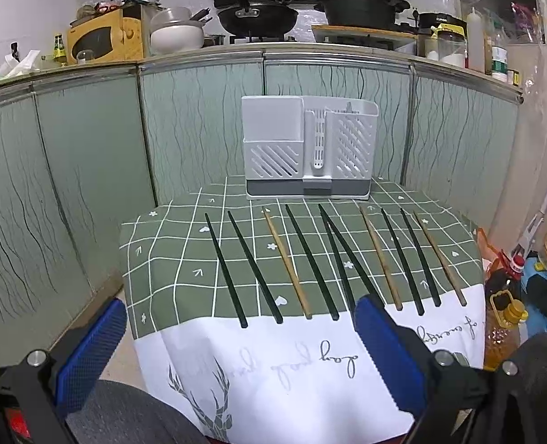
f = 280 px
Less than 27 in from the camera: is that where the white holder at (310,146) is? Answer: Yep
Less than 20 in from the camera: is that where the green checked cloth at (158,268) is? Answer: Yep
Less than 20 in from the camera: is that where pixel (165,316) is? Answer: Yep
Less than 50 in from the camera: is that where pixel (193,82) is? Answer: Yep
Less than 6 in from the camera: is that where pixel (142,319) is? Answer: Nope
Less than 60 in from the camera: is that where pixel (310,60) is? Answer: Yep
